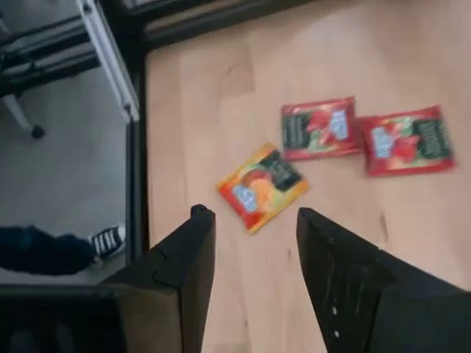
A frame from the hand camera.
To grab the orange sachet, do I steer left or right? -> right
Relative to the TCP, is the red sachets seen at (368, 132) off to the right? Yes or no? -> yes
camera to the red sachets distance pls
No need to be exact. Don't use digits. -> thirty-two centimetres
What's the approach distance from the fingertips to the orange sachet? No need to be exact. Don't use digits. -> twenty-one centimetres
